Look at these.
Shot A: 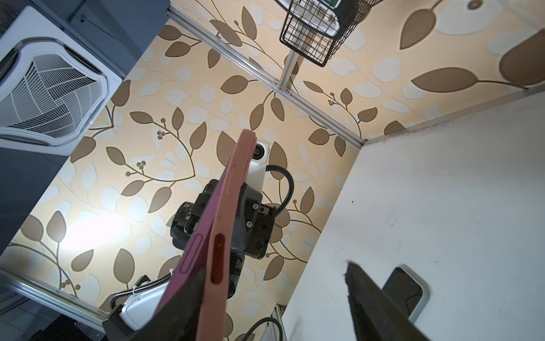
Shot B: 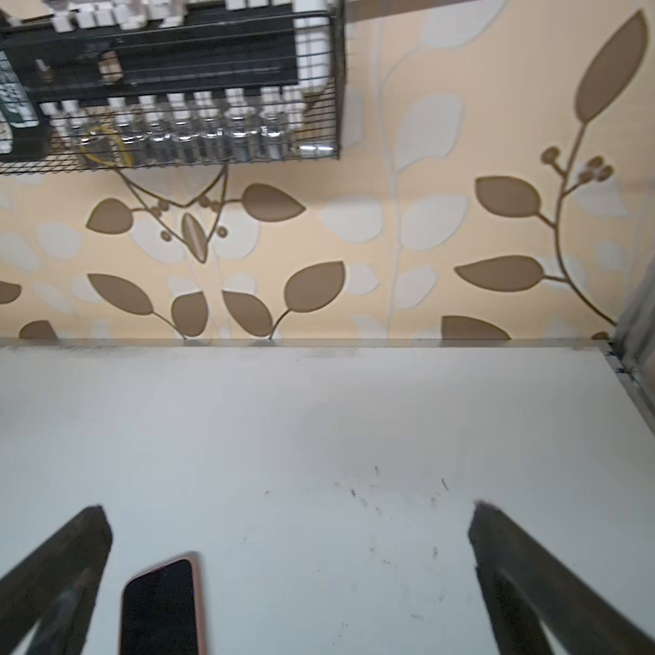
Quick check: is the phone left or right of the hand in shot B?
left
